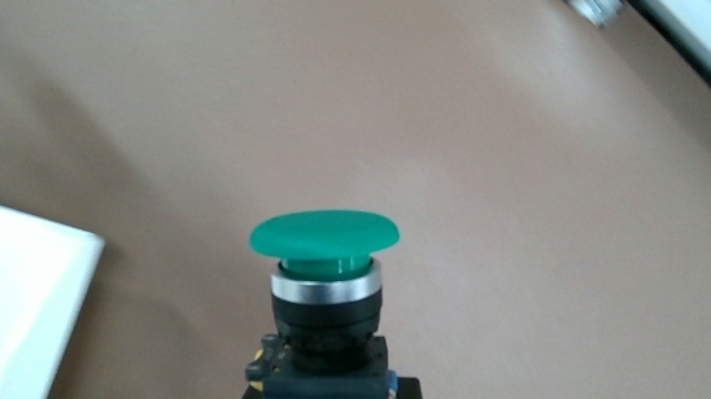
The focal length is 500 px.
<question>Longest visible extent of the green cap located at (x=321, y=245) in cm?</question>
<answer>It's about 3.6 centimetres long.</answer>
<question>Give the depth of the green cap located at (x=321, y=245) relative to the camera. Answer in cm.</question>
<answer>Roughly 12.4 centimetres.</answer>
